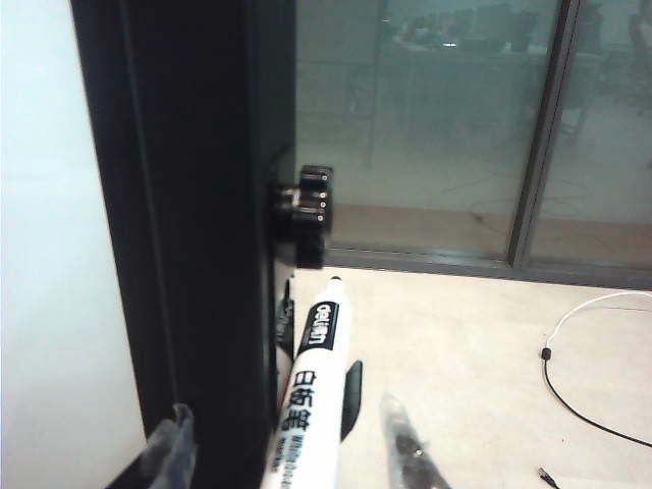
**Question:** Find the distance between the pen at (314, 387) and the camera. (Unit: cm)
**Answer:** It's 11.0 cm away.

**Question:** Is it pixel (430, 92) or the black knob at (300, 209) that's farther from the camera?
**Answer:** Pixel (430, 92) is more distant.

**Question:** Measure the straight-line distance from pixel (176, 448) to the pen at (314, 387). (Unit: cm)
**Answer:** Estimated: 3.6 cm.

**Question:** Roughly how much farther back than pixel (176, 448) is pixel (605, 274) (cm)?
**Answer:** Pixel (605, 274) is farther by 173.4 cm.

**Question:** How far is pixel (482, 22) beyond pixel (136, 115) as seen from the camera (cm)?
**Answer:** Estimated 140.5 cm.

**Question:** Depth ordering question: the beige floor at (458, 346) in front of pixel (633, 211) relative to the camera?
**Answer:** Yes

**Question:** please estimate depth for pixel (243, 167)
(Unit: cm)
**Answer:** Approximately 7.2 cm.

